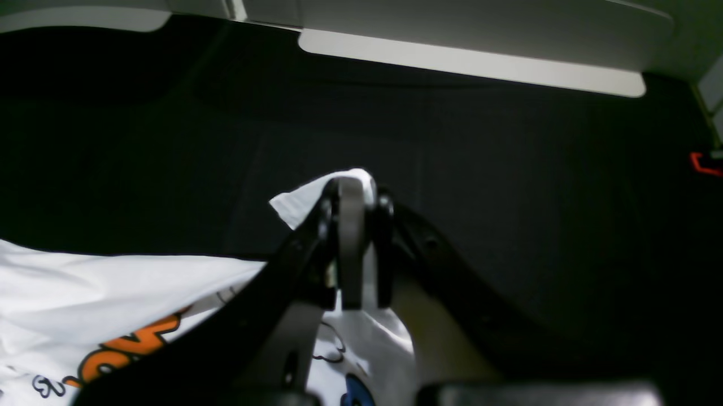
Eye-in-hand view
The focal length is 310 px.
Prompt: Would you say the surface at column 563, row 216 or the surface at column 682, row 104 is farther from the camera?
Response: the surface at column 682, row 104

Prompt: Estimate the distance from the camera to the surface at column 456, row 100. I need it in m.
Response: 0.447m

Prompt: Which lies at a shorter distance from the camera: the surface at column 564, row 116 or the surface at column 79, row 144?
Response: the surface at column 79, row 144

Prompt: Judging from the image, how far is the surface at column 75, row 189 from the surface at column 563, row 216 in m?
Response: 0.569m

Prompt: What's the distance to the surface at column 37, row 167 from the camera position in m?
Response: 0.354m

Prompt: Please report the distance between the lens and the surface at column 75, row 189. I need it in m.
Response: 0.345m

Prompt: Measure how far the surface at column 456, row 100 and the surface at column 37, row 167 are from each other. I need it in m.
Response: 0.532m

